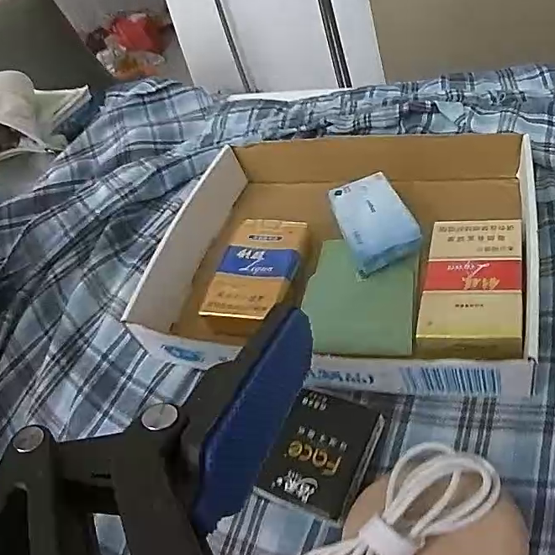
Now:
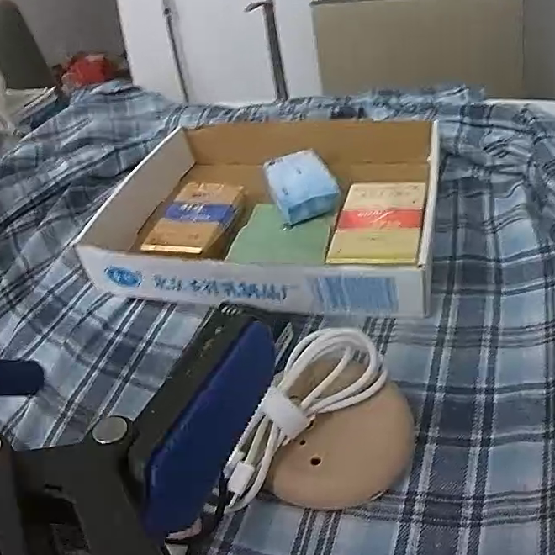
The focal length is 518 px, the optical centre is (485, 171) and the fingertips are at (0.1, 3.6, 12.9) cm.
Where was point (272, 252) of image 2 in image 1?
[352, 328]
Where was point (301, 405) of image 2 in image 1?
[409, 535]
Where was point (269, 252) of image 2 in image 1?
[349, 328]
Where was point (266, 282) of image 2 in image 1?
[351, 371]
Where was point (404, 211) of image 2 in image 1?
[501, 264]
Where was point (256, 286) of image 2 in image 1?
[339, 373]
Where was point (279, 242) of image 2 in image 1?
[357, 308]
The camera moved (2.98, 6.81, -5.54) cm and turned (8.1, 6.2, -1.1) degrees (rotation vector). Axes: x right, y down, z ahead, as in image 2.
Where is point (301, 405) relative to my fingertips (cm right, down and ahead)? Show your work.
Match in image 1: (409, 535)
Lens distortion: too large to triangulate
Depth ≈ 20.0 cm
Right of the camera ≈ -8.1 cm
Down from the camera ≈ 10.2 cm
Offset = (right, down, depth) - fingertips = (-8.1, 10.2, 20.0) - (0.1, 3.6, 12.9) = (-8.2, 6.6, 7.1) cm
Between the fingers? no
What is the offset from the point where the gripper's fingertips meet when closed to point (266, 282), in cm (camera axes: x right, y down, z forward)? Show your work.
Match in image 1: (351, 371)
Lens distortion: large, but it has little effect on this depth
With the camera's turn undone = (351, 371) rotated by (-8.1, -6.2, 1.1) degrees = (272, 467)
Parallax in y = 467 - 282 = 185 px
Pixels from centre = 467 - 171 = 296 px
Depth = (focal length * move down - pixels from centre * move ahead) / parallax = (518 * 6.81 - 296 * (-5.54)) / 185 = (3527.58 - (-1639.84)) / 185 = 5167.42 / 185 = 27.9 cm
Right of the camera ≈ -12.8 cm
Down from the camera ≈ 6.5 cm
Offset = (right, down, depth) - fingertips = (-12.8, 6.5, 27.9) - (0.1, 3.6, 12.9) = (-12.9, 2.9, 15.0) cm
Between the fingers? no
